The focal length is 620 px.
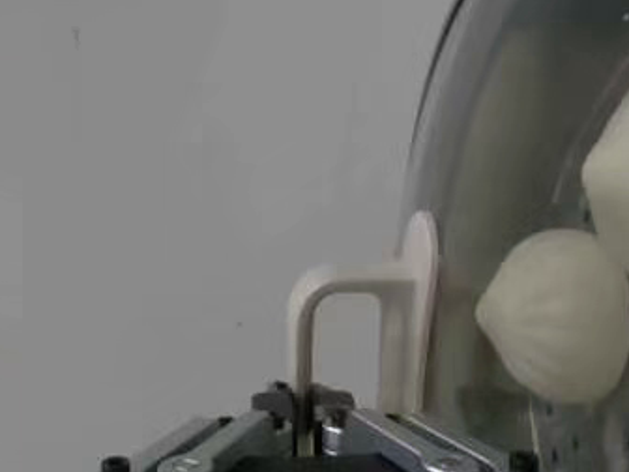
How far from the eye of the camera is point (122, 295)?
505 mm

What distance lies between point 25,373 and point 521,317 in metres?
0.42

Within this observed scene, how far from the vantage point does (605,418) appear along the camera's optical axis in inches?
10.91

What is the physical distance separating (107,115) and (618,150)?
39.7 cm

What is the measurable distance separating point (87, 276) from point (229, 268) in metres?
0.12

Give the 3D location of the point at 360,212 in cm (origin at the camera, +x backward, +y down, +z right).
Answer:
(-50.6, -1.9, 3.6)

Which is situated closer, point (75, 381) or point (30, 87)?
point (30, 87)

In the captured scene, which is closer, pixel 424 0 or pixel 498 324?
pixel 498 324

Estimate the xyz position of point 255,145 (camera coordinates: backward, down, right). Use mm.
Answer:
(-493, -72, -48)

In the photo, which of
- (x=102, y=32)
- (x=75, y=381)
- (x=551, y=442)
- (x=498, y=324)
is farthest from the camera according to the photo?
(x=75, y=381)

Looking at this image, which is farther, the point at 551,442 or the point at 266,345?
the point at 266,345

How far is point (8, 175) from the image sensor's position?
485 mm

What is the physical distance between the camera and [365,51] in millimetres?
488

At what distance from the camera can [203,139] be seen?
0.49m

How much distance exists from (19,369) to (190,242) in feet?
0.61

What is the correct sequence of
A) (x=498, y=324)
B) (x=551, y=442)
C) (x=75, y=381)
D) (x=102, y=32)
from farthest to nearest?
(x=75, y=381)
(x=102, y=32)
(x=551, y=442)
(x=498, y=324)

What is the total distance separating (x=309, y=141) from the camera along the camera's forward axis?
495mm

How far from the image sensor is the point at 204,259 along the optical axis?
19.87 inches

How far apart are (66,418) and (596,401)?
42.5 cm

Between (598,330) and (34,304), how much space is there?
429 mm

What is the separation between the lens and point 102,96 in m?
0.48

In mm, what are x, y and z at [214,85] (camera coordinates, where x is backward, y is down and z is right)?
(-485, -119, -80)

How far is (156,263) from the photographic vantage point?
50.3 centimetres
